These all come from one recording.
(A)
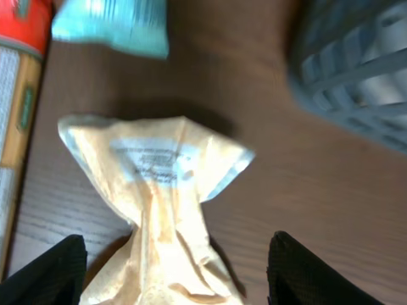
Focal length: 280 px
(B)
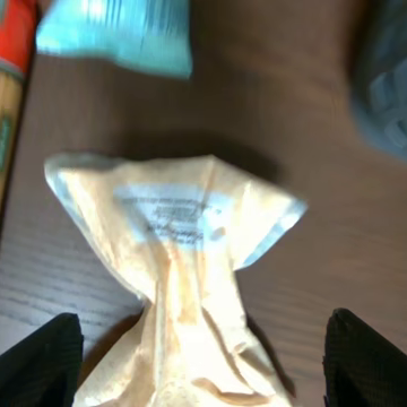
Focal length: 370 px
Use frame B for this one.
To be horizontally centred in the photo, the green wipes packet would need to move right.
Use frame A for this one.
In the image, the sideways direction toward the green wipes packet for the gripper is left.
